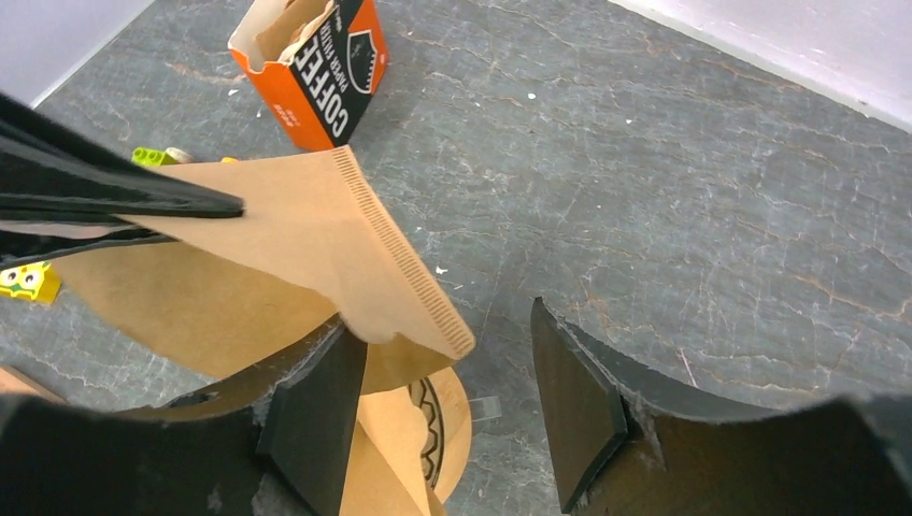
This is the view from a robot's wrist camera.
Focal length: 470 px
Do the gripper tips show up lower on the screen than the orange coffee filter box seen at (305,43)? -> yes
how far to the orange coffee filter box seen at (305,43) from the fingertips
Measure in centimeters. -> 29.5 centimeters
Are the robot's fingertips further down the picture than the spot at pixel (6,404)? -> no
